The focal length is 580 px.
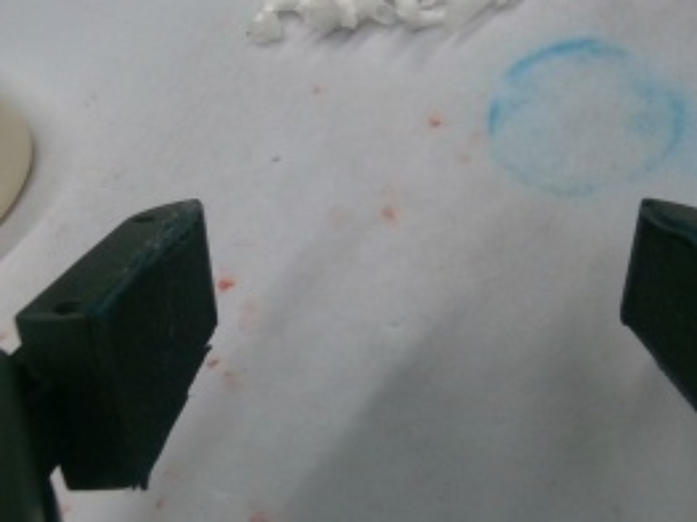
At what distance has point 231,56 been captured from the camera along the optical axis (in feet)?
0.642

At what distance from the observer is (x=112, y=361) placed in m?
0.074

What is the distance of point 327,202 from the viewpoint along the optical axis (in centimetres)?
15.1

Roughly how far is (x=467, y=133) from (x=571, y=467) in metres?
0.084

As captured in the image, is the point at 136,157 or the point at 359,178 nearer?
the point at 359,178

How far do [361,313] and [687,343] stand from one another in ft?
0.228

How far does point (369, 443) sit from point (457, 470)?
19mm

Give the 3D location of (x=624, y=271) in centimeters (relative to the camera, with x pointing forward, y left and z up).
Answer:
(11.6, -5.7, -0.2)

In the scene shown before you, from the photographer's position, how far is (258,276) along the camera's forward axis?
14.7cm

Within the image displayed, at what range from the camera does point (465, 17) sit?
16.8 cm

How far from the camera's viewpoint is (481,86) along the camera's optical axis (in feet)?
0.502

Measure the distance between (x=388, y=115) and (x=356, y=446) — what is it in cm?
8.9

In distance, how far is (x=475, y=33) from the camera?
16.3 centimetres

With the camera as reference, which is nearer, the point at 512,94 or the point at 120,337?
the point at 120,337

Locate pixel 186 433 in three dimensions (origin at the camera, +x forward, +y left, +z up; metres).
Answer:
(0.133, 0.036, -0.039)

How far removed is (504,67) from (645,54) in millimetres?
35

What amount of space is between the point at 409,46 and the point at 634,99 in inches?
2.61

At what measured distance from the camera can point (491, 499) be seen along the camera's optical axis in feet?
0.340

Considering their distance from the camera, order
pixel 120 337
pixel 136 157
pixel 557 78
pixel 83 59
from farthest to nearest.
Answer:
pixel 83 59, pixel 136 157, pixel 557 78, pixel 120 337

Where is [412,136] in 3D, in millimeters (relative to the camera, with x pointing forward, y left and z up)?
(153, -17, 33)

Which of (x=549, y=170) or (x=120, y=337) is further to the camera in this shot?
(x=549, y=170)

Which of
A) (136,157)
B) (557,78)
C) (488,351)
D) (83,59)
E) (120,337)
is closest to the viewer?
(120,337)

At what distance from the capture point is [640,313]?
0.092m
